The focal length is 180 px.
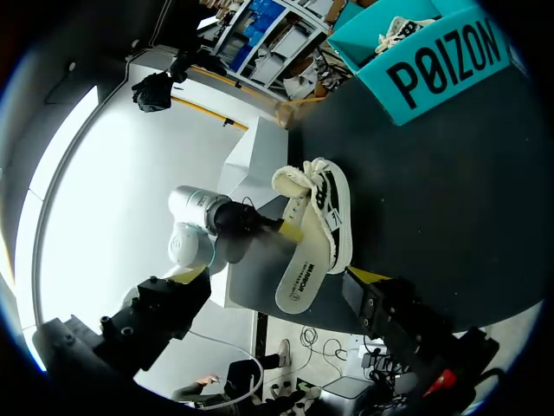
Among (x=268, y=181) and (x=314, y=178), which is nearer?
(x=314, y=178)

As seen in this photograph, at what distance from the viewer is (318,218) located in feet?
0.99

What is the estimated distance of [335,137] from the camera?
45.3 centimetres

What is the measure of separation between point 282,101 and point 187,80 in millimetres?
1339

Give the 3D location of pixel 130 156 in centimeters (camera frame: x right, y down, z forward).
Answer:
(-146.1, -49.6, 130.6)

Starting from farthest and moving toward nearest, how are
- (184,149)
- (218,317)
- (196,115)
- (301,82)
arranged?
(301,82) > (196,115) > (184,149) > (218,317)

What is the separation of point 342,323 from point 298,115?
2363 mm

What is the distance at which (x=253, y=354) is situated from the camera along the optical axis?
56.37 inches

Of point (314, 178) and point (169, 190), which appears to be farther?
point (169, 190)

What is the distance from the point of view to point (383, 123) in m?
0.32

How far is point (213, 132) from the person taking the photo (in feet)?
6.21

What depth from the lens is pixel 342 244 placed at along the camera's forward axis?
309 millimetres

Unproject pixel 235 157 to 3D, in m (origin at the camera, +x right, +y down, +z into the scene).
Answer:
(-0.209, -0.243, 0.857)

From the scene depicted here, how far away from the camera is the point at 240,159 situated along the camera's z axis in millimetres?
865

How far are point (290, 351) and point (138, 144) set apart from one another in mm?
2458

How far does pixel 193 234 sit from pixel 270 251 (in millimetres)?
254

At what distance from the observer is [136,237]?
119.4cm
